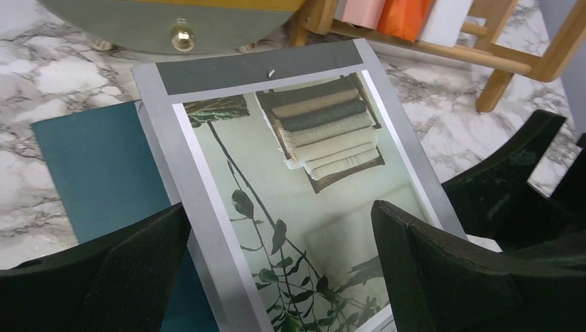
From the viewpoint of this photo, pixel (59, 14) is 0.241 m away.
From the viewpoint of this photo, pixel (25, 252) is 0.257 m away.
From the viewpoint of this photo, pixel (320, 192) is 0.157 m away.
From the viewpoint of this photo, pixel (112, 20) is 0.256 m away.
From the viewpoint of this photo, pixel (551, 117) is 0.193 m away.
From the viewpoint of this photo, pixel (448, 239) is 0.094 m away.
